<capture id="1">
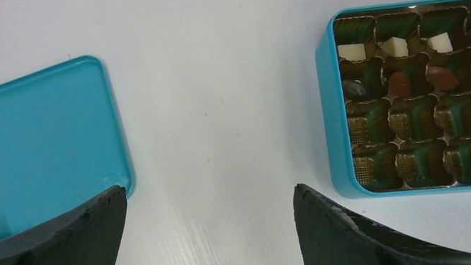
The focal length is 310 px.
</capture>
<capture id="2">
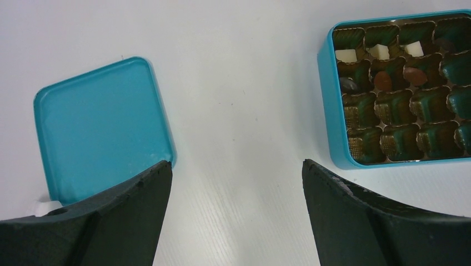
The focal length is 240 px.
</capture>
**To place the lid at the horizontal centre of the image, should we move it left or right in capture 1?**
right

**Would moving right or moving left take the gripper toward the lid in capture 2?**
left

